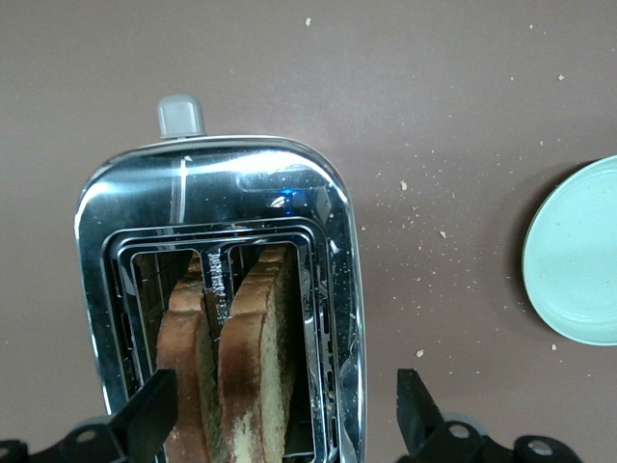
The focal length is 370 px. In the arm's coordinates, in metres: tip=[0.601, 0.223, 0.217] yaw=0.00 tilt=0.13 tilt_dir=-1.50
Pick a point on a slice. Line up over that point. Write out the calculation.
Slice: at (260, 335)
Spot straight below the gripper: (293, 315)
Offset right in the image ~ -0.013 m
Offset up in the image ~ 0.014 m (measured parallel to the ground, though from here the point appears below the landing spot)
Image right, in the arm's axes = (cos(yaw), sin(yaw)) = (cos(0.00), sin(0.00)) = (1.000, 0.000)
Image up, in the arm's axes = (-sin(yaw), cos(yaw)) = (0.000, 1.000)
Move = offset right * image right + offset up * image up = -0.013 * (1.000, 0.000) + 0.014 * (0.000, 1.000) = (-0.013, 0.014) m
New position = tip + move = (0.601, 0.223) + (-0.013, 0.014) = (0.588, 0.237) m
Distance to move = sqrt((-0.013)**2 + 0.014**2) = 0.019 m
Lined up already (within 0.02 m)? 0.019 < 0.02, so yes
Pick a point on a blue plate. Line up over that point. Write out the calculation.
Blue plate: at (571, 243)
Spot straight below the gripper: (293, 315)
Offset right in the image ~ 0.283 m
Offset up in the image ~ 0.000 m
Image right, in the arm's axes = (cos(yaw), sin(yaw)) = (cos(0.00), sin(0.00)) = (1.000, 0.000)
Image up, in the arm's axes = (-sin(yaw), cos(yaw)) = (0.000, 1.000)
Move = offset right * image right + offset up * image up = 0.283 * (1.000, 0.000) + 0.000 * (0.000, 1.000) = (0.283, 0.000) m
New position = tip + move = (0.601, 0.223) + (0.283, 0.000) = (0.884, 0.223) m
Distance to move = sqrt(0.283**2 + 0.000**2) = 0.283 m
Lined up already (within 0.02 m)? 0.283 >= 0.02, so no
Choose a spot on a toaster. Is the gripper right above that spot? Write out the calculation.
Toaster: at (213, 198)
Spot straight below the gripper: (293, 315)
Offset right in the image ~ -0.037 m
Offset up in the image ~ 0.075 m
Image right, in the arm's axes = (cos(yaw), sin(yaw)) = (cos(0.00), sin(0.00)) = (1.000, 0.000)
Image up, in the arm's axes = (-sin(yaw), cos(yaw)) = (0.000, 1.000)
Move = offset right * image right + offset up * image up = -0.037 * (1.000, 0.000) + 0.075 * (0.000, 1.000) = (-0.037, 0.075) m
New position = tip + move = (0.601, 0.223) + (-0.037, 0.075) = (0.564, 0.298) m
Distance to move = sqrt((-0.037)**2 + 0.075**2) = 0.084 m
Lined up (within 0.02 m)? 0.084 >= 0.02, so no
